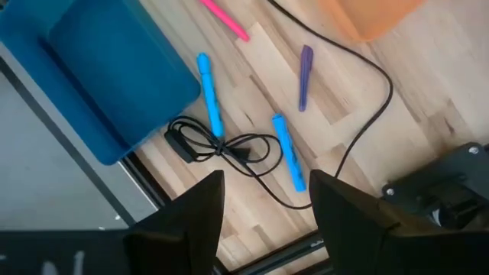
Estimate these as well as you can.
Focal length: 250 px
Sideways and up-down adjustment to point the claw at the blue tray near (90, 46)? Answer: About 26.4 cm left and 6.2 cm up.
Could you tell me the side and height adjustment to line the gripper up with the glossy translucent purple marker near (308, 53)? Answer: 7.1 cm right and 5.2 cm up should do it.
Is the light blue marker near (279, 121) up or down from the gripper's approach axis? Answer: For pointing at the light blue marker near (279, 121), the required vertical shift in the gripper frame is down.
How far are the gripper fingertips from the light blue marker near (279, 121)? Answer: That's about 24.6 cm.
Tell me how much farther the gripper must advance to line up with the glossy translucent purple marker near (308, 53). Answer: The glossy translucent purple marker near (308, 53): 25.0 cm.
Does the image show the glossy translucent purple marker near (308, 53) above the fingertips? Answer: Yes.
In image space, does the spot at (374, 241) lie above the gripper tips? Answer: No.
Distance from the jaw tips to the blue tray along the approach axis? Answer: 32.7 cm or so.
